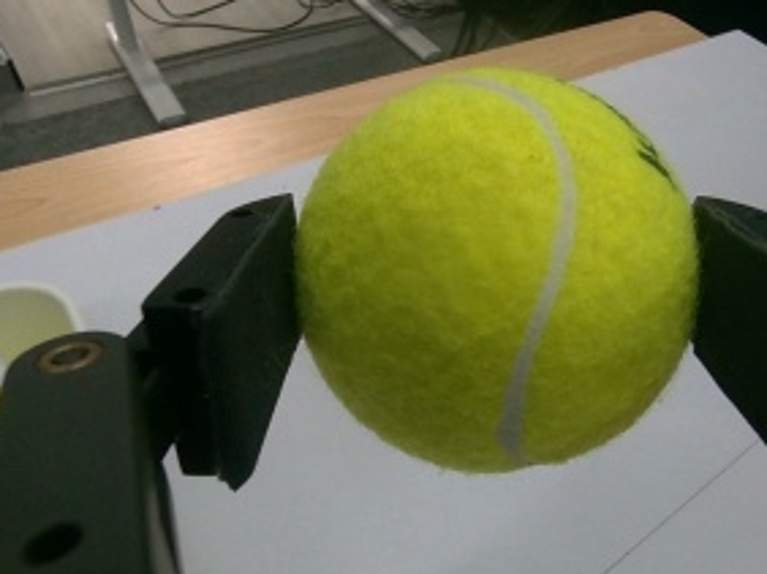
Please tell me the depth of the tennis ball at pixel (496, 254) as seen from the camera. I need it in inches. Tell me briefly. From the lens, the tennis ball at pixel (496, 254) is about 2.6 inches away.
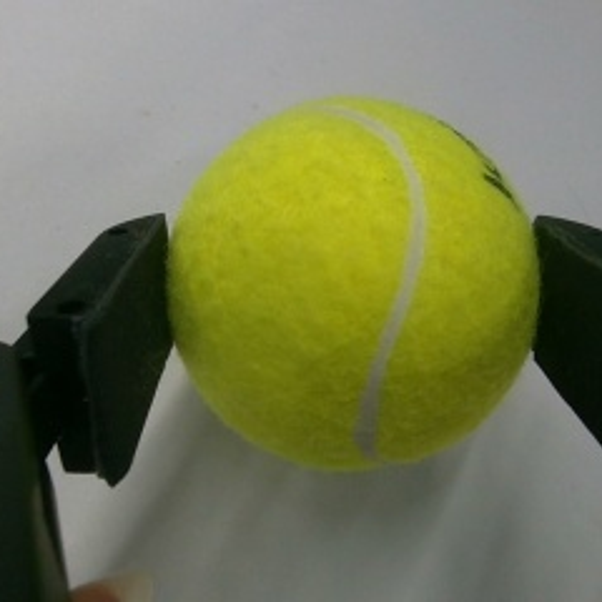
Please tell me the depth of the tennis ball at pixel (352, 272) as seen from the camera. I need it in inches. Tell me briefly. From the lens, the tennis ball at pixel (352, 272) is about 2.6 inches away.
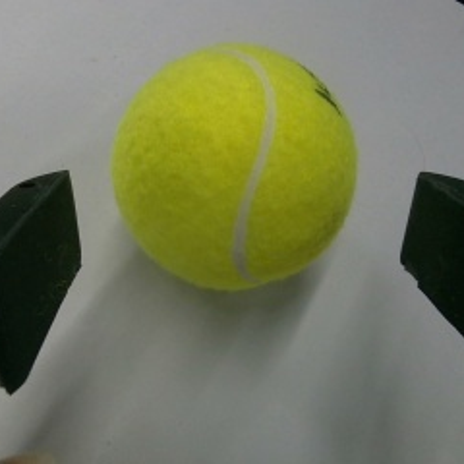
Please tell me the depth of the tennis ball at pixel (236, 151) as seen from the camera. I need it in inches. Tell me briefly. From the lens, the tennis ball at pixel (236, 151) is about 3.5 inches away.
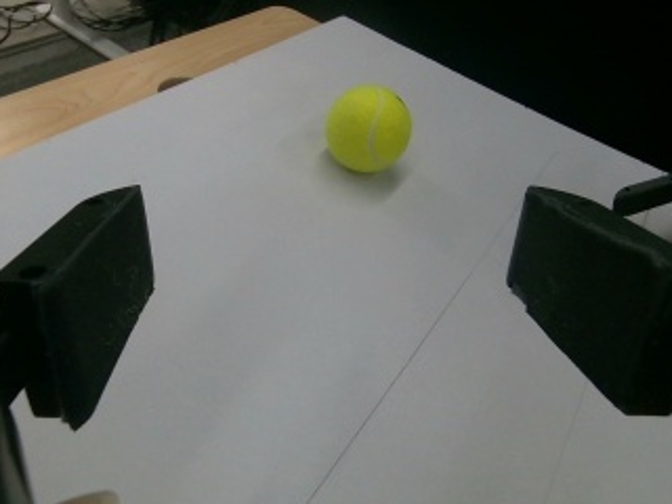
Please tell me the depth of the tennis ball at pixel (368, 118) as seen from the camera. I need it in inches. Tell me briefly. From the lens, the tennis ball at pixel (368, 118) is about 12.9 inches away.
